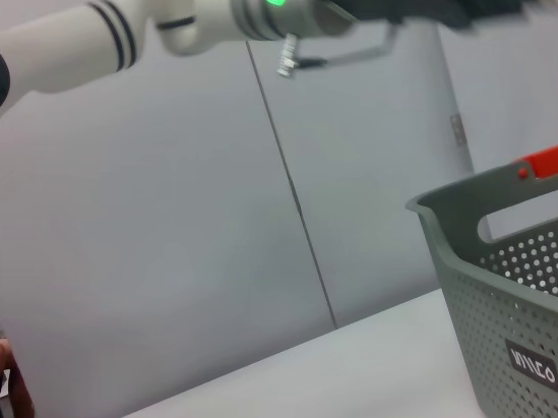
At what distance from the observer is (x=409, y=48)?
2.796 feet

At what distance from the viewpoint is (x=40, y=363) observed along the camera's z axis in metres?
0.815

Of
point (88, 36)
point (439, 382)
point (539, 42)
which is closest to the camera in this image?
point (88, 36)

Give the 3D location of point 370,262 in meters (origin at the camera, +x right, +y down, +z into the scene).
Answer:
(0.131, 0.078, 0.880)

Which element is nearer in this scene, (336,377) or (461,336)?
(461,336)

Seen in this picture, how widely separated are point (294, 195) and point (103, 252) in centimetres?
26.4

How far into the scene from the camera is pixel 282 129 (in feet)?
2.762

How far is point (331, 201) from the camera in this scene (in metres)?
0.863

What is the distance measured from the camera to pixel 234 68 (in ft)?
2.698

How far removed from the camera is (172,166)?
0.822 m

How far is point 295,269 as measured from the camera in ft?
2.828

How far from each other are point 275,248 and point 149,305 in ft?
0.606

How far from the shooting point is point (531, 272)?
1.851 feet

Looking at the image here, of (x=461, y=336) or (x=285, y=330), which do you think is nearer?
(x=461, y=336)

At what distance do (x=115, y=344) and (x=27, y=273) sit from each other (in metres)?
0.144

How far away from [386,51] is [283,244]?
30.4 cm

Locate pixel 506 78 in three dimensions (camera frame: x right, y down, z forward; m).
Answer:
(0.297, -0.170, 0.798)

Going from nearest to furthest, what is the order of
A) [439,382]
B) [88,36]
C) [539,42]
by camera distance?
[88,36] < [439,382] < [539,42]

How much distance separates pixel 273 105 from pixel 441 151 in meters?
0.251

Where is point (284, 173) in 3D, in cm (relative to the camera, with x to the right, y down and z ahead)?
(0.7, -4.9, 84.8)

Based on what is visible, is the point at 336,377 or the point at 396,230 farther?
the point at 396,230

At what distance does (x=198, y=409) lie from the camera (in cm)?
74.6

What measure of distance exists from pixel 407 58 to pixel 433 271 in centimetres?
30.7
